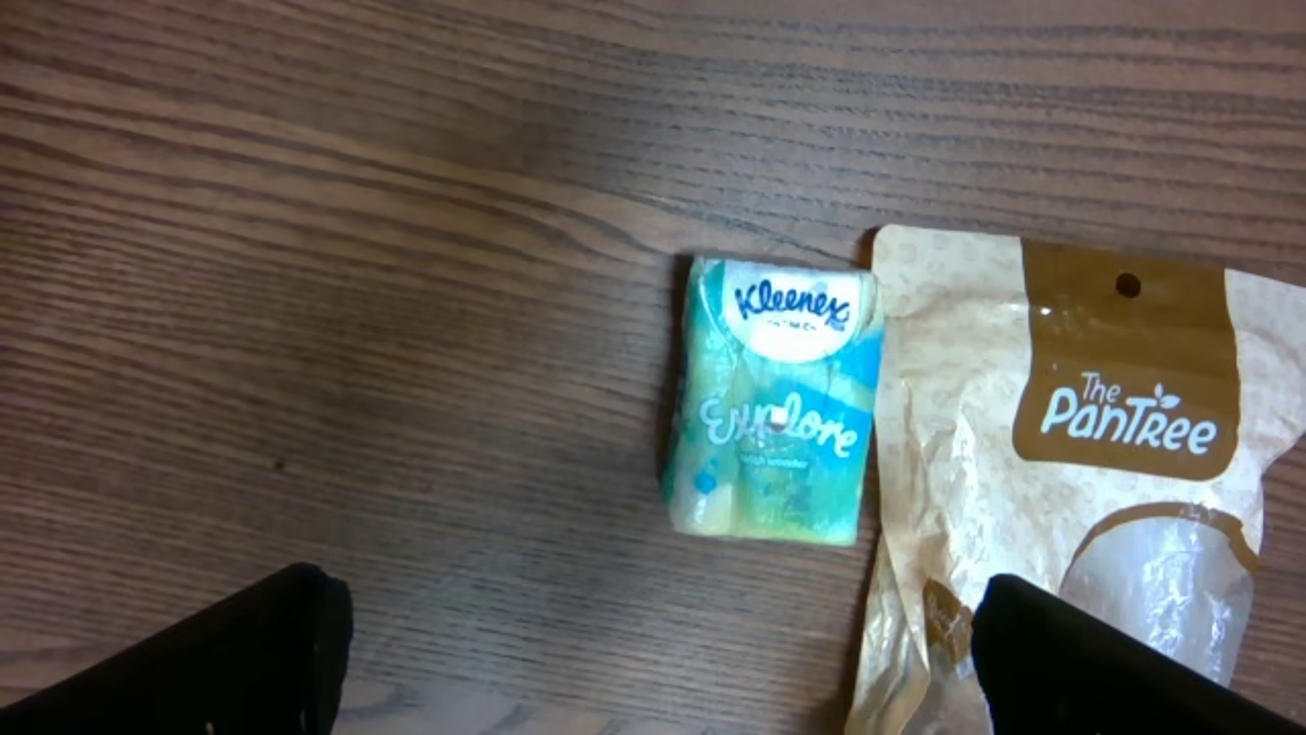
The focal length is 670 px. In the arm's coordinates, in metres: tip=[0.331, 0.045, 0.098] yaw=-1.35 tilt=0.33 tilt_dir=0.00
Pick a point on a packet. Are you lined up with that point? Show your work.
Packet: pixel (1090, 411)
Going straight down, the gripper lands at: (625, 435)
Gap right in the picture ≈ 0.130 m
Gap up in the picture ≈ 0.012 m
Picture right, in the arm's axes = (cos(yaw), sin(yaw)) = (cos(-1.35), sin(-1.35)) = (0.219, -0.976)
Picture up, in the arm's axes = (-sin(yaw), cos(yaw)) = (0.976, 0.219)
Move = gap right × picture right + gap up × picture up = 0.130 × (0.219, -0.976) + 0.012 × (0.976, 0.219) = (0.040, -0.124) m
Goal = tip + move = (0.331, 0.045) + (0.040, -0.124) = (0.371, -0.079) m
Distance to move = √(0.040² + (-0.124)²) = 0.130 m
Lined up (within 0.02 m)? 0.130 ≥ 0.02, so no
